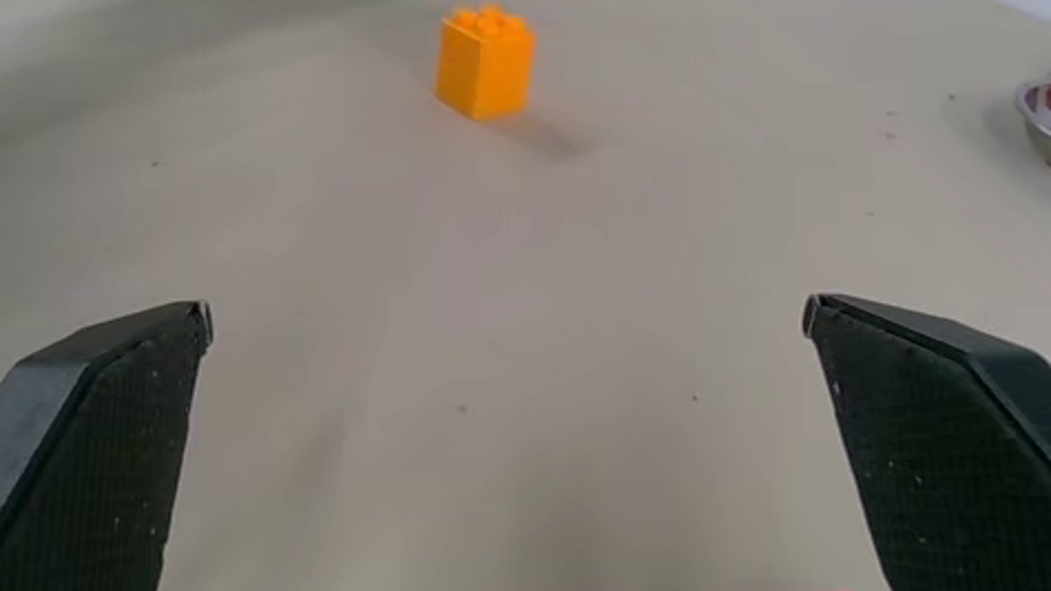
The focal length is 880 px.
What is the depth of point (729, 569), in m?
0.197
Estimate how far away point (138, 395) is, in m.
0.081
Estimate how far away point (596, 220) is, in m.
0.328
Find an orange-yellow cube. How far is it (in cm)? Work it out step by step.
Position in the image: (487, 45)
Edge pixels: (478, 118), (492, 6)
Size in the image = sqrt((492 - 478)**2 + (118 - 6)**2) = 113 px
Physical size ~ 5.2 cm
Distance = focal length * physical size / size in the image = 880 * 5.2 / 113 = 40.5 cm
